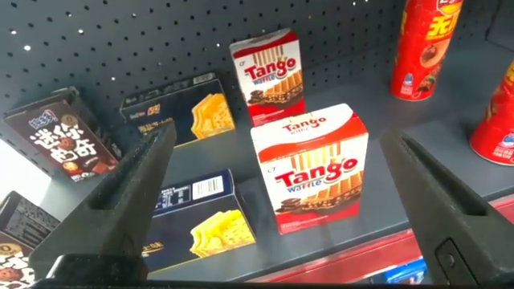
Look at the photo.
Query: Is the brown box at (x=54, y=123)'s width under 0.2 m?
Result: Yes.
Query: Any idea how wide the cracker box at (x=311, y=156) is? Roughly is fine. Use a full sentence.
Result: The width across the cracker box at (x=311, y=156) works out to 0.10 m.
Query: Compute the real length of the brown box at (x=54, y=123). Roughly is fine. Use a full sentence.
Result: Lengthwise, the brown box at (x=54, y=123) comes in at around 0.14 m.
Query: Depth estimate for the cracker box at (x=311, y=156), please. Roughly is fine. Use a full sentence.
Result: The picture puts the cracker box at (x=311, y=156) at a depth of 0.23 m.
